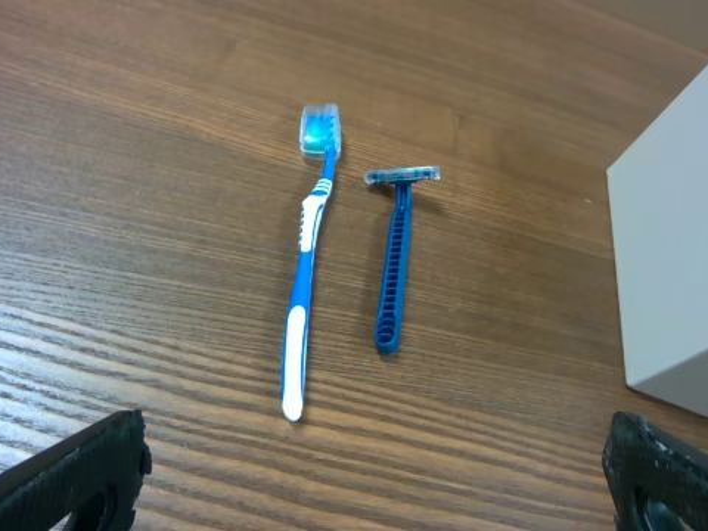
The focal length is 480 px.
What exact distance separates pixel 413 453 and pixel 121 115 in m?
0.233

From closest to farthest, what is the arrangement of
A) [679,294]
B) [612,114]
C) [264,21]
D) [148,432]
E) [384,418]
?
[148,432] < [384,418] < [679,294] < [264,21] < [612,114]

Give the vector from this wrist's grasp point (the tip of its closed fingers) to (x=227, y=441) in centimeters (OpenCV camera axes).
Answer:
(-5.4, 3.5, 9.5)

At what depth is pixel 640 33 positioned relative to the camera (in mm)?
533

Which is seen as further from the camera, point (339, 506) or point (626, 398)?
point (626, 398)

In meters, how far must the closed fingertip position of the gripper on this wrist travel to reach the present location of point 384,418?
0.120

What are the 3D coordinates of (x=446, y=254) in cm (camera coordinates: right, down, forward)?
(5.3, -0.6, 27.2)

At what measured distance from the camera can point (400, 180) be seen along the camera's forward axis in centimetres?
27.6

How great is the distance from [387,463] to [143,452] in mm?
125

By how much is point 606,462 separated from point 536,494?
134 millimetres

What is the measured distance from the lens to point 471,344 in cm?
24.2

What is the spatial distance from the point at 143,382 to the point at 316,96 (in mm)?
211

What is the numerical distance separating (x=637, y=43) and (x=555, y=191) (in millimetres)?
322

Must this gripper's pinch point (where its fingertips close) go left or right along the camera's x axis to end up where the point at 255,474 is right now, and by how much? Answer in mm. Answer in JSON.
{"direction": "left", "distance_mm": 42}

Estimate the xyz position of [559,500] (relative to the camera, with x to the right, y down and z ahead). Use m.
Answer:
(0.093, 0.106, 0.209)

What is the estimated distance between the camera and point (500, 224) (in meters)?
0.296

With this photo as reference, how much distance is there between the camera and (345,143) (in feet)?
0.991

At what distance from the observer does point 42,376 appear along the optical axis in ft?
0.614

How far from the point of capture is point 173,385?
0.197 meters

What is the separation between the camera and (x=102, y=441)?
83mm

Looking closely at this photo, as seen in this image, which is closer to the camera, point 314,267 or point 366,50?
point 314,267

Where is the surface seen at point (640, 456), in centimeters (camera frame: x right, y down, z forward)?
(5.0, 3.3, 8.0)

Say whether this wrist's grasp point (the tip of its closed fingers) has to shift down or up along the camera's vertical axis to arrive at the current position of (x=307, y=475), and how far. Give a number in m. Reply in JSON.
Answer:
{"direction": "down", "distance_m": 0.049}

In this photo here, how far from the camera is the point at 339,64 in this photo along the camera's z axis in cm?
34.8

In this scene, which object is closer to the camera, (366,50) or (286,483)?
(286,483)

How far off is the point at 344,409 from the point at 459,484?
5.9cm

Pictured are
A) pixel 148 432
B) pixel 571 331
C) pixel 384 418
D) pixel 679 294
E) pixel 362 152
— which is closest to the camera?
pixel 148 432
